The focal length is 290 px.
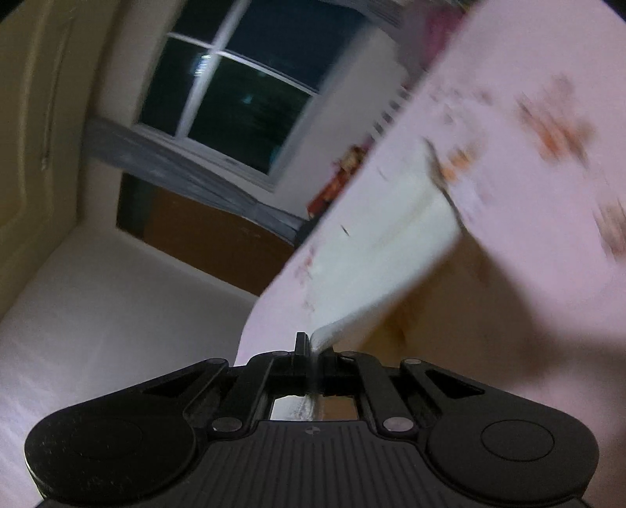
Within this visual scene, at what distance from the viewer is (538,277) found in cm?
18.6

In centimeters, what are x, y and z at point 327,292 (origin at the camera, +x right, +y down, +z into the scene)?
(3.4, 5.0, 60.0)

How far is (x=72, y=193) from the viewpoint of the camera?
6.934ft

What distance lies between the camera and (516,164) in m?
0.247

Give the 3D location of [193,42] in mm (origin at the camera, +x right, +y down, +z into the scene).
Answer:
(-897, -1733, 1583)

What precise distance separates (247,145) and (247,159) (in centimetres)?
11.9

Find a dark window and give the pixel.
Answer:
(235,98)

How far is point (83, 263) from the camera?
7.312 feet

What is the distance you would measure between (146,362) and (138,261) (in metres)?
1.090

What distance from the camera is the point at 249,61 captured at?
1.725 meters

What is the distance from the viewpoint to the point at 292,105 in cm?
194.8

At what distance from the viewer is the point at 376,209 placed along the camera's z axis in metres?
0.557

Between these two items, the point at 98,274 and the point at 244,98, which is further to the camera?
the point at 98,274

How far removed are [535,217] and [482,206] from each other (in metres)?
0.080

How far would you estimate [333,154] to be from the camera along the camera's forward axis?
2.102m

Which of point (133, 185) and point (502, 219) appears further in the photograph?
point (133, 185)

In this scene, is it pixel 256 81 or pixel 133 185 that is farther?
pixel 133 185

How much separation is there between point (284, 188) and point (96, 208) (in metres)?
2.027
